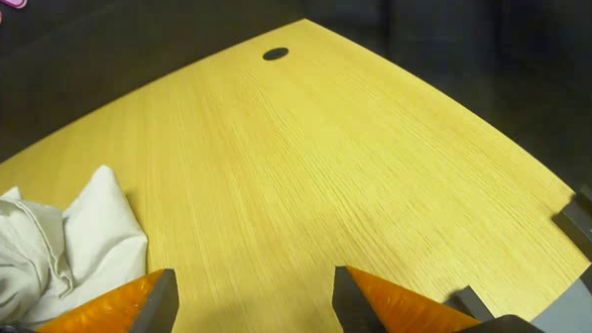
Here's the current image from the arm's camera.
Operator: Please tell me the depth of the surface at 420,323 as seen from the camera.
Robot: 3.9 inches.
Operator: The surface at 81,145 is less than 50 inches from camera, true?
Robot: Yes.
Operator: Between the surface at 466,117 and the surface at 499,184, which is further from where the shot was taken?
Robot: The surface at 466,117.
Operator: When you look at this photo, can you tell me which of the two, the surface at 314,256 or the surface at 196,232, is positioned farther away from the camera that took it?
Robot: The surface at 196,232.
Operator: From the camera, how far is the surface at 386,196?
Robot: 12.3 inches.
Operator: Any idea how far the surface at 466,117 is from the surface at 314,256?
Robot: 10.4 inches.
